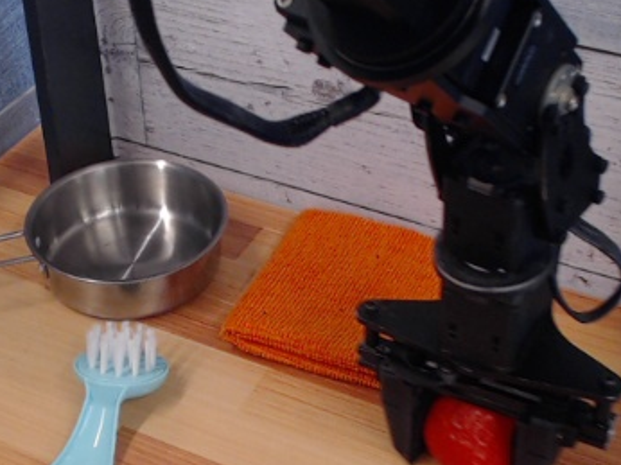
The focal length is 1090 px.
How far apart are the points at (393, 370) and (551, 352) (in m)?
0.059
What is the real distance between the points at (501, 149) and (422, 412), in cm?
14.5
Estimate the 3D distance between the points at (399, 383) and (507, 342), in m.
0.053
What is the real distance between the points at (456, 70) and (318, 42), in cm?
4.6
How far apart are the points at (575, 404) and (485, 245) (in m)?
0.082
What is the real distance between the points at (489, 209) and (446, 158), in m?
0.025
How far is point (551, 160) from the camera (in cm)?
32.2
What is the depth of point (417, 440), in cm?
44.7
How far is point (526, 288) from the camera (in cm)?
36.1
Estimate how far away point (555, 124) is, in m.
0.313
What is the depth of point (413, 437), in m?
0.441
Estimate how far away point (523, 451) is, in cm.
40.8
